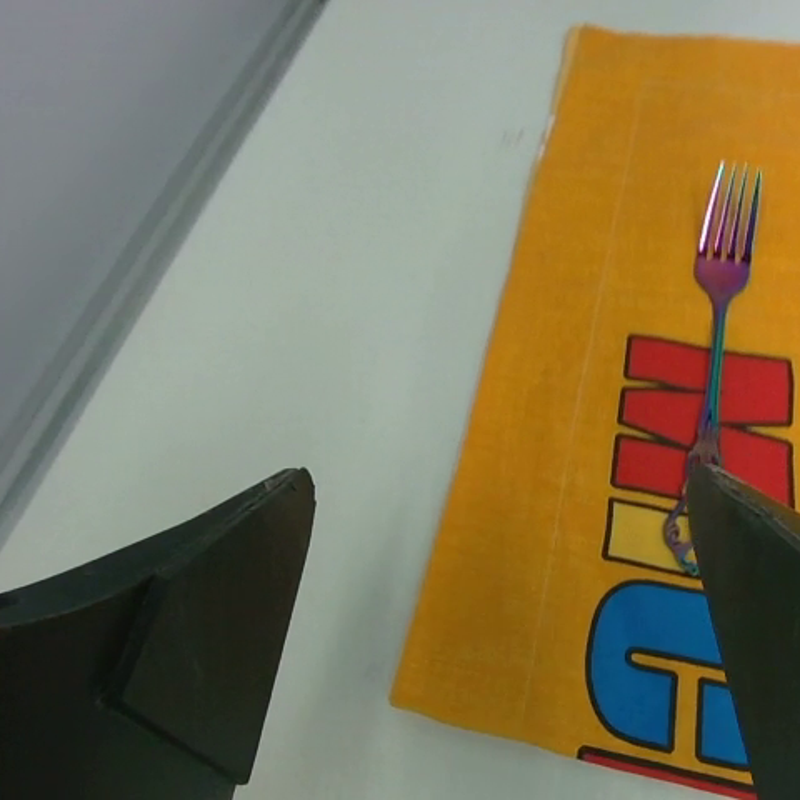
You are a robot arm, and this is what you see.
Left or right of the claw is the fork? Reply in plain English. Answer: To line up with the fork, the gripper must shift right.
Q: how far are the fingertips from the orange placemat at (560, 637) in mm? Reply in plain English. Answer: Distance from the claw tips to the orange placemat is estimated at 119 millimetres.
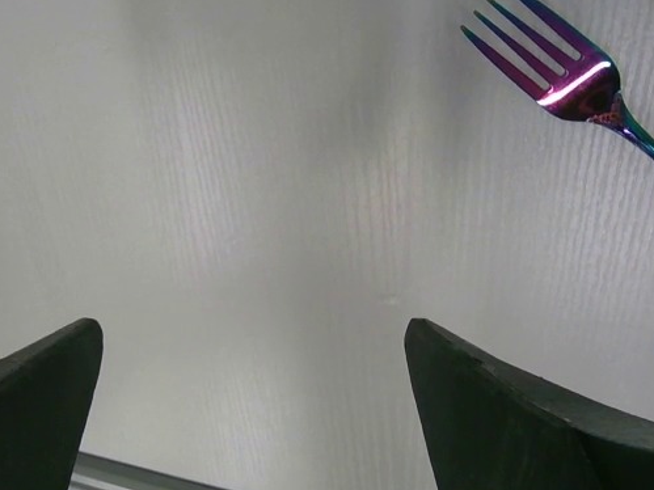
Left or right of the claw is the fork? Reply in plain English. Answer: To line up with the fork, the gripper must shift right.
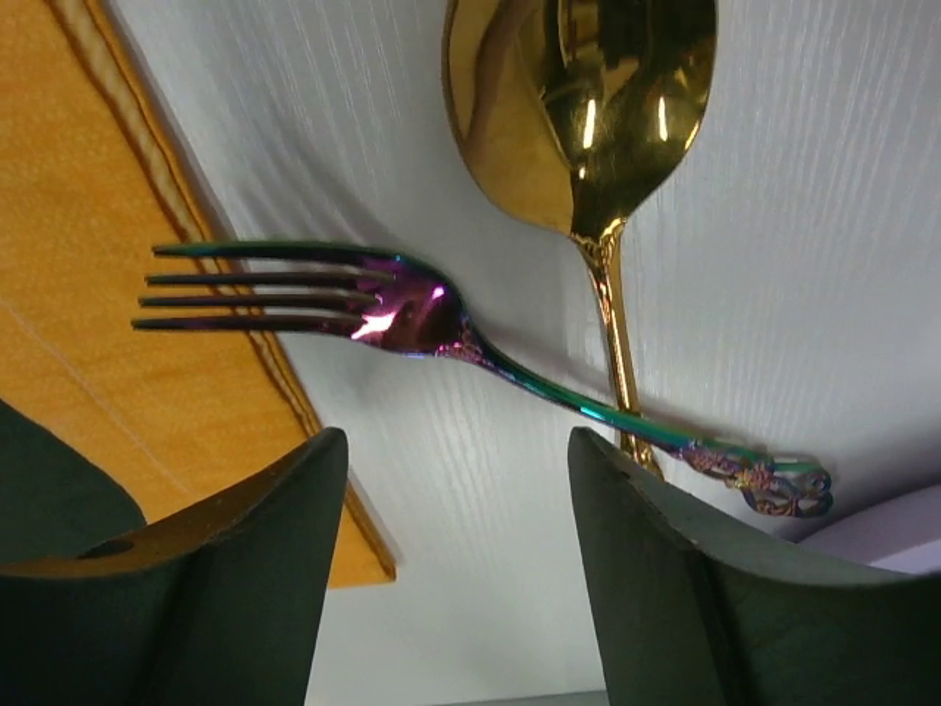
Left or right of the claw is the gold spoon? Reply in plain English. Answer: To line up with the gold spoon, the gripper must shift right.
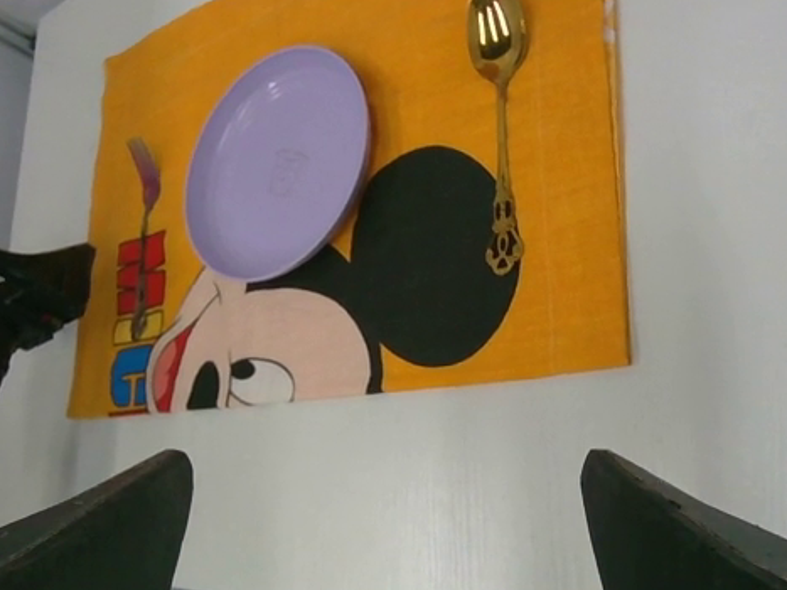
Left or right of the claw is the gold spoon? Reply in plain English. Answer: To line up with the gold spoon, the gripper must shift right.
